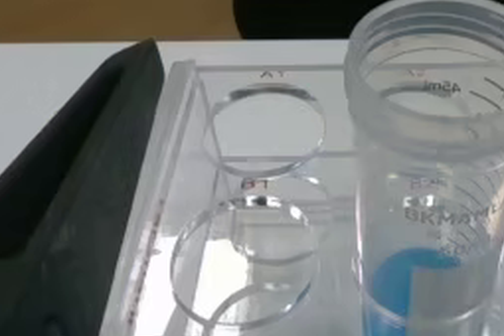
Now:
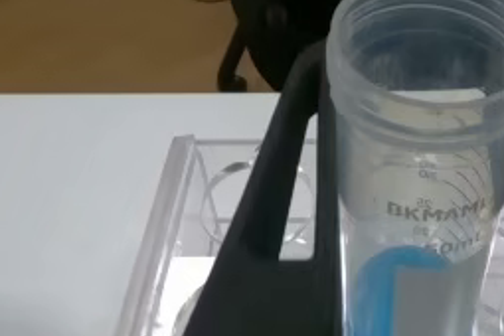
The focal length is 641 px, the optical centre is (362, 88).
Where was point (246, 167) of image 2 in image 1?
[251, 93]
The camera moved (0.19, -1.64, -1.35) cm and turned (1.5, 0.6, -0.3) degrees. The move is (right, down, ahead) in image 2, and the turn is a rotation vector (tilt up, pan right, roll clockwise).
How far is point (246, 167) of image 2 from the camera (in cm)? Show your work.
Match in image 1: (251, 93)
Lens distortion: small
Corrected for the turn = (251, 93) rotated by (-1.5, -0.6, 0.3) degrees = (244, 109)
Shift in y = 109 - 167 = -58 px
Pixels from centre = 109 - 88 = 21 px
Depth = (focal length * move down - pixels from centre * move ahead) / shift = (641 * (-1.64) - 21 * (-1.35)) / (-58) = (-1051.24 - (-28.35)) / (-58) = -1022.89 / (-58) = 17.6 cm
